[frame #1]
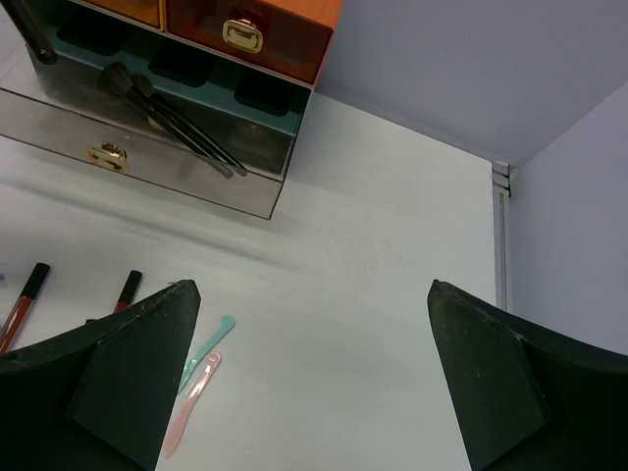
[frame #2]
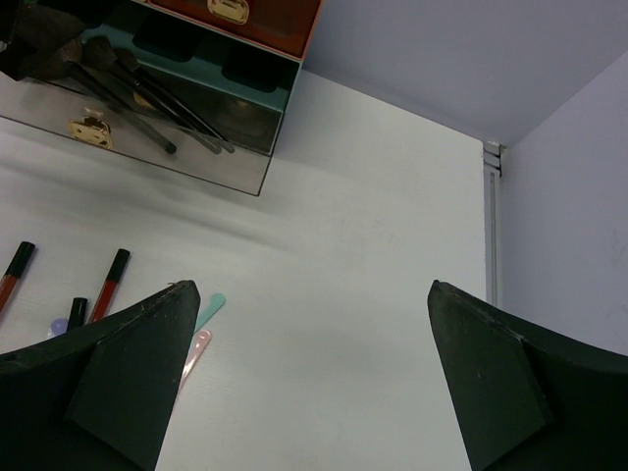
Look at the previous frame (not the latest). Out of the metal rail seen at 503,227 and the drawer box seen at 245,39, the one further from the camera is the metal rail.
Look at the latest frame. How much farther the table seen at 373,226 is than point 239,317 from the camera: 4.2 inches.
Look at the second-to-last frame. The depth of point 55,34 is 17.6 inches.
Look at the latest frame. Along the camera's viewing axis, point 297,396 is 16.4 inches out.
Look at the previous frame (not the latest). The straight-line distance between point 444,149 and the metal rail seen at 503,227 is 6.6 inches.
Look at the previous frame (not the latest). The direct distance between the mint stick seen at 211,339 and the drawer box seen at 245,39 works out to 12.2 inches.
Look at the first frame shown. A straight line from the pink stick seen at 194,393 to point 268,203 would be 8.2 inches long.
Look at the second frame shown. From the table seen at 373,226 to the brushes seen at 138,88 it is 13.3 inches.
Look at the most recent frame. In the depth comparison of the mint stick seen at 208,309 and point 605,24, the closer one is the mint stick seen at 208,309.
